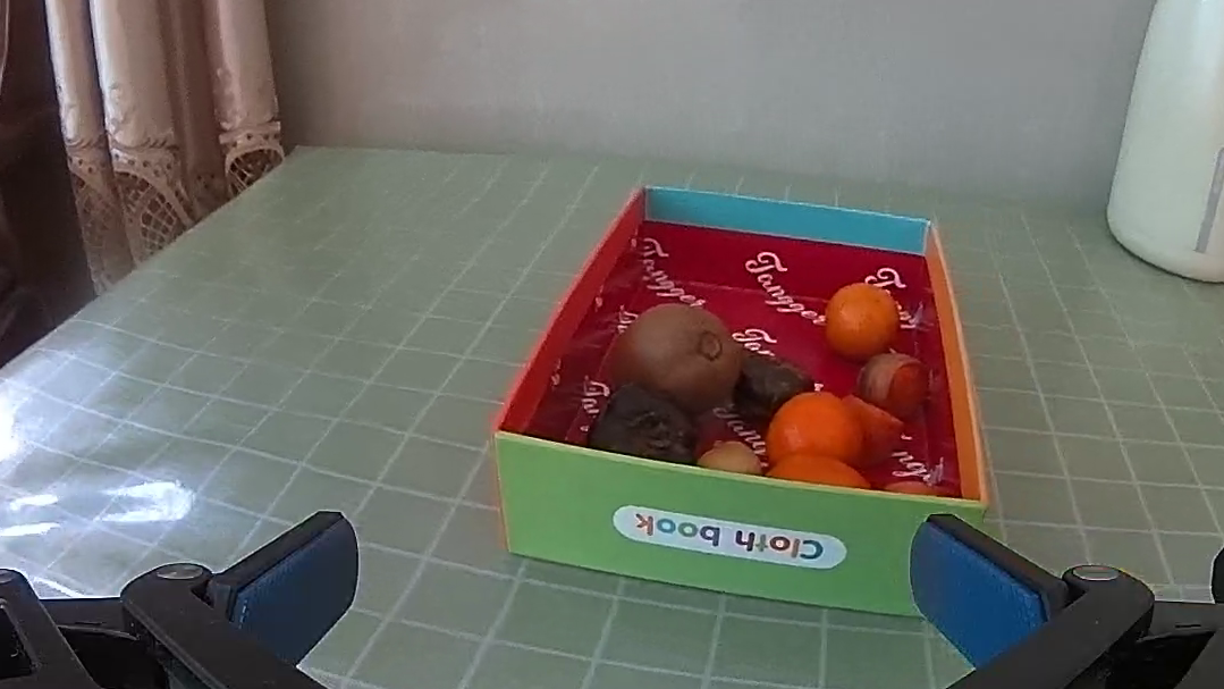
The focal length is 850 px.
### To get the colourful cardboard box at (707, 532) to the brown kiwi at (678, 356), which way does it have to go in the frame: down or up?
up

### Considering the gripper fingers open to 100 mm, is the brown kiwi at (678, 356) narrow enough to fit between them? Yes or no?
yes

